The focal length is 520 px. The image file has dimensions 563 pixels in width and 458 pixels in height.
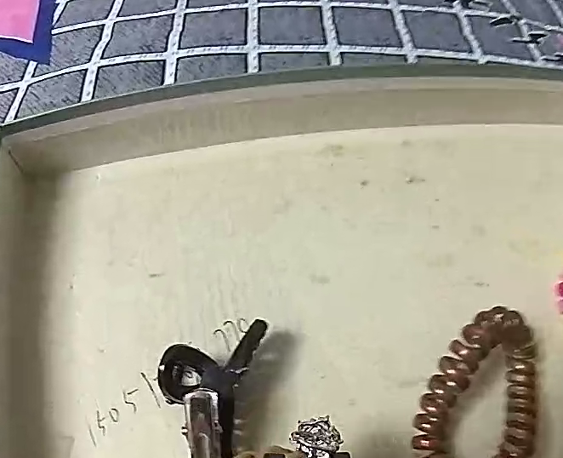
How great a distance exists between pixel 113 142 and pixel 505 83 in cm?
16.3

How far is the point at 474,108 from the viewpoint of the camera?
21.8 cm

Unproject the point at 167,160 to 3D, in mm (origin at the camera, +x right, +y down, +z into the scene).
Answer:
(-46, -29, 210)

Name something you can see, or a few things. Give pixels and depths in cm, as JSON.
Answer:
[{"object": "cream shallow tray", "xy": [133, 230], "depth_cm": 19.1}]

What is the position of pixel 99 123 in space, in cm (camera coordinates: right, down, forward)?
(-6.9, -4.3, 19.3)

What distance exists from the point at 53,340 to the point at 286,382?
82 millimetres

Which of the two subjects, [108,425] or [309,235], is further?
[309,235]

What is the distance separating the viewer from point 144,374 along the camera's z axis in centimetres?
16.1

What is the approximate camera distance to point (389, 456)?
0.147 metres

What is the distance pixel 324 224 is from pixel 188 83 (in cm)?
7.4

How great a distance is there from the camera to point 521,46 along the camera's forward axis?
0.269 m

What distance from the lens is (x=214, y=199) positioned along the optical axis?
0.199 meters

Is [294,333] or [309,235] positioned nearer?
[294,333]

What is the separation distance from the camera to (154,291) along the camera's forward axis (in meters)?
0.178

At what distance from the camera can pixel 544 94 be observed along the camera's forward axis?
213 millimetres

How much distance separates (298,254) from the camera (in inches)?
7.32

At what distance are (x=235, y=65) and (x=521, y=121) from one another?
0.450 ft

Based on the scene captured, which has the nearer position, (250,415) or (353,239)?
(250,415)
